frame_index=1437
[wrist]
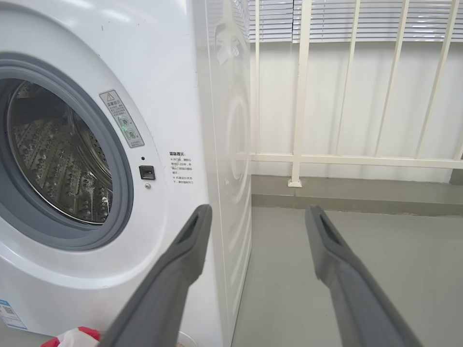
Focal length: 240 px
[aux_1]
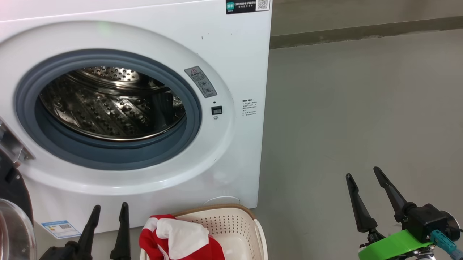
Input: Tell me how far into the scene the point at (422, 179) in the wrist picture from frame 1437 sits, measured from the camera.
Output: about 119.3 centimeters
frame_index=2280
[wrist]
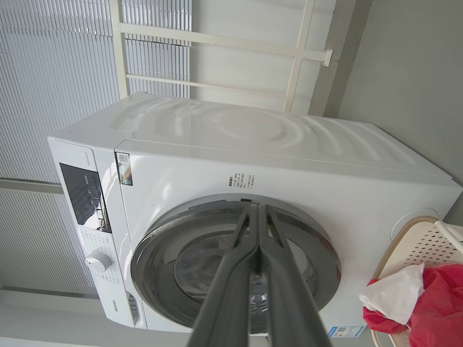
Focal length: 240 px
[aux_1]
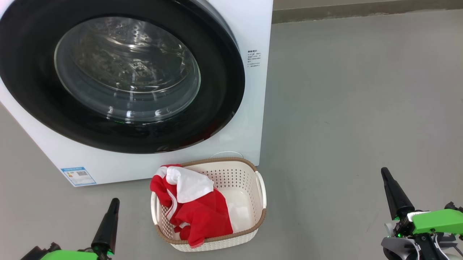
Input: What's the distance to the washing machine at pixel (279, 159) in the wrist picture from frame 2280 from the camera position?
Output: about 46.5 centimeters
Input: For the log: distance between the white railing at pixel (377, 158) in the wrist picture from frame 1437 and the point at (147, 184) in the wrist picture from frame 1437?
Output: about 110.5 centimeters
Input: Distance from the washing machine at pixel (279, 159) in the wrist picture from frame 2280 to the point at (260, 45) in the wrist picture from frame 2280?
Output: about 87.5 centimeters
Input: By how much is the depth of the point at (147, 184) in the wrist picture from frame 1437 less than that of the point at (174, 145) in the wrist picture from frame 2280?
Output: 9.8 centimeters
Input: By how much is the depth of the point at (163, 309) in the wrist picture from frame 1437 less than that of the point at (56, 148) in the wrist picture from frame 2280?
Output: 40.6 centimeters
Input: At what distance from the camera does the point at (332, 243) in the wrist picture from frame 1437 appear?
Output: about 7.7 centimeters
